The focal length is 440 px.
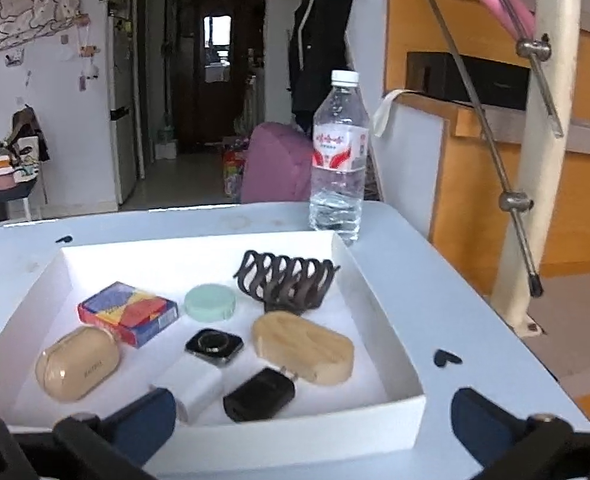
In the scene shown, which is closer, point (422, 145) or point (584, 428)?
point (584, 428)

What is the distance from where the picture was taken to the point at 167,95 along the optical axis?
4.368 m

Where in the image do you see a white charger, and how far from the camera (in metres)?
(196,385), 0.291 metres

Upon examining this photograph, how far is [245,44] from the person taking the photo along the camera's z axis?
4324 millimetres

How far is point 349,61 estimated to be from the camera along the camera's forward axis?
964 millimetres

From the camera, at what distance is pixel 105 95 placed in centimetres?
259.1

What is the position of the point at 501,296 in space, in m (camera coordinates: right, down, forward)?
(0.250, 0.065, 0.490)

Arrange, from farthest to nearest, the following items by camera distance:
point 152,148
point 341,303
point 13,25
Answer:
point 152,148
point 13,25
point 341,303

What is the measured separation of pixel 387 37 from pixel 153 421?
0.743 metres

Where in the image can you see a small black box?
(259,395)

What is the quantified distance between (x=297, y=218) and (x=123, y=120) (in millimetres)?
2756

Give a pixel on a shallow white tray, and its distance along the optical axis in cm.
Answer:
(372,336), 35.9 cm

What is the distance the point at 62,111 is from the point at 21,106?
12.94 inches

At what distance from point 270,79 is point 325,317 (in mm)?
2652

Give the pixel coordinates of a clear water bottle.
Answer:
(339,157)

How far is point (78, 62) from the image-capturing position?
246.5 centimetres

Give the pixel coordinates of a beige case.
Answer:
(79, 362)

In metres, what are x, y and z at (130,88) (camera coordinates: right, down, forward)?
(-1.282, -1.196, 3.133)

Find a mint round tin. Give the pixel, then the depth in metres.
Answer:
[210, 302], 0.414 metres

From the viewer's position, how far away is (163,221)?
2.149 feet

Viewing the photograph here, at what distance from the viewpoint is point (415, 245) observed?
22.81 inches

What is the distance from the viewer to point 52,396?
0.286m

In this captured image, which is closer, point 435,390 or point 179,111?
point 435,390
